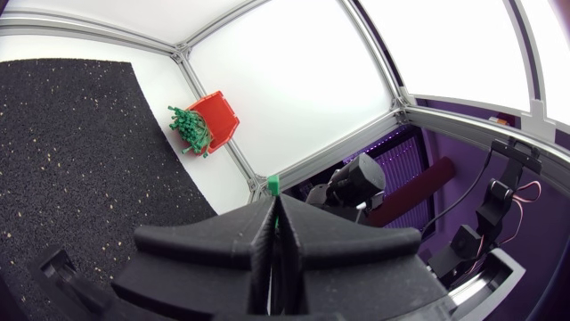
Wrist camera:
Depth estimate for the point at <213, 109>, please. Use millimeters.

709 mm, roughly.

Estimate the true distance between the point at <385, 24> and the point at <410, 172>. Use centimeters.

280.8 cm or so.

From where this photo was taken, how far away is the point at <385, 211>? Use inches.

About 87.0 in.

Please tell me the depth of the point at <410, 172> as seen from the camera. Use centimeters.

About 265.0 cm from the camera.

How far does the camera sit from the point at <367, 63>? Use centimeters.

Maybe 76.0 cm.

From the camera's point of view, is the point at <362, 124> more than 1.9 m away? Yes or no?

no

